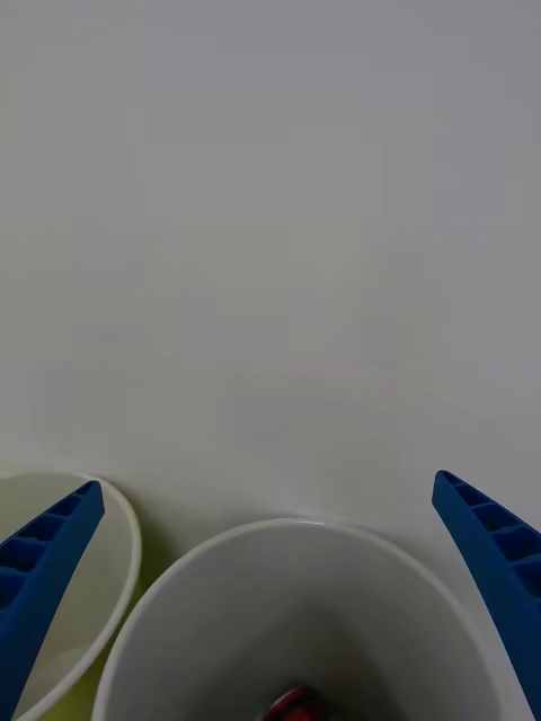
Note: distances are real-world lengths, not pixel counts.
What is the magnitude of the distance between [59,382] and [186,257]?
0.154 metres

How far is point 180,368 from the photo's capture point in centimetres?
28.9

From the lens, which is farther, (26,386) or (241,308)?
(26,386)

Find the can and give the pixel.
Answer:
(291,706)

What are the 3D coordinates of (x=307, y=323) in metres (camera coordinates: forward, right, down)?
(0.250, 0.023, -0.022)

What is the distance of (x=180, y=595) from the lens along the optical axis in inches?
11.45

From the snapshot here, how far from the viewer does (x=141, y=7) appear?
224mm

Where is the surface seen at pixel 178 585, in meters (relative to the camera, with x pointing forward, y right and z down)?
(0.289, -0.057, 0.146)

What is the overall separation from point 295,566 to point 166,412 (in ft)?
0.482

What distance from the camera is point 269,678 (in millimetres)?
369

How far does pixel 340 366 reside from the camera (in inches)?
10.02

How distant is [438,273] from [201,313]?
0.443 feet

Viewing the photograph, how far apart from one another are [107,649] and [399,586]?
7.31 inches

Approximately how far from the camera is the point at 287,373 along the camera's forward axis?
10.48 inches

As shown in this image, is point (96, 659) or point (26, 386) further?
point (26, 386)

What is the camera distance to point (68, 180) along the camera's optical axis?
0.861ft

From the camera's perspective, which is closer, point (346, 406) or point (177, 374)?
point (346, 406)

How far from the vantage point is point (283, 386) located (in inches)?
10.67
